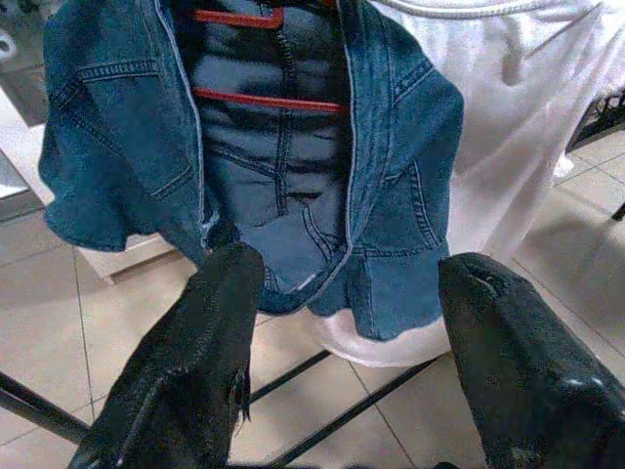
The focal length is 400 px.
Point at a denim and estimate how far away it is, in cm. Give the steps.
Position in the image: (278, 190)
Edges: (45, 134), (448, 179)
Size in pixels = sqrt((448 - 45)^2 + (179 - 134)^2) = 406 px
Actual size ≈ 36.1 cm
Distance = focal length * actual size / size in pixels = 400 * 36.1 / 406 = 35.6 cm
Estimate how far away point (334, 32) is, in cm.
24.2
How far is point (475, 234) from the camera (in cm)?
47.0
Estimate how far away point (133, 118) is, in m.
0.300
